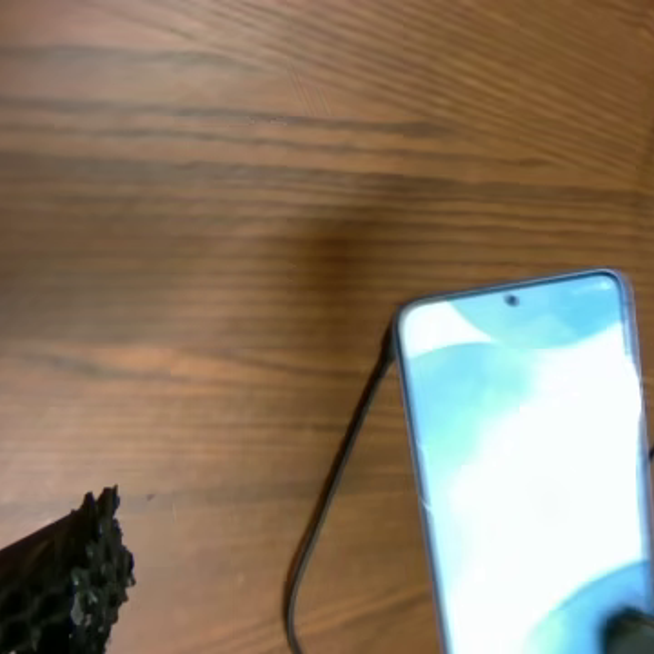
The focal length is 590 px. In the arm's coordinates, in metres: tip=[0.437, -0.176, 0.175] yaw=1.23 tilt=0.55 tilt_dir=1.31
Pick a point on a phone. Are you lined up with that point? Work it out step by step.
Phone: at (518, 351)
Where the gripper would land: (168, 256)
Offset right in the image ≈ 0.078 m
Offset up in the image ≈ -0.010 m
Image right, in the arm's axes = (cos(yaw), sin(yaw)) = (cos(1.23), sin(1.23)) = (0.334, 0.942)
Image up, in the arm's axes = (-sin(yaw), cos(yaw)) = (-0.942, 0.334)
Move = offset right · image right + offset up · image up = 0.078 · (0.334, 0.942) + (-0.010) · (-0.942, 0.334) = (0.035, 0.070) m
Target = tip + move = (0.437, -0.176) + (0.035, 0.070) = (0.472, -0.106) m
Distance to move = √(0.035² + 0.070²) = 0.078 m
Lined up (within 0.02 m)? 0.078 ≥ 0.02, so no
